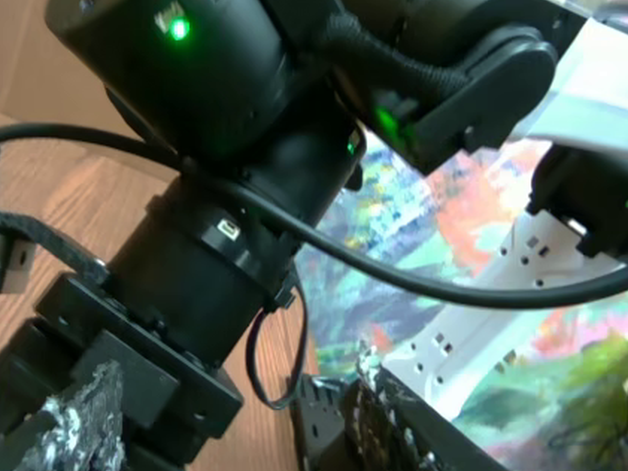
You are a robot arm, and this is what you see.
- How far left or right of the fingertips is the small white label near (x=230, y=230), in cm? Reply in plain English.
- Best guess: 0.6 cm left.
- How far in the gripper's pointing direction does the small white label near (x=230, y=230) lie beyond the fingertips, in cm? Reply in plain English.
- The small white label near (x=230, y=230): 7.5 cm.
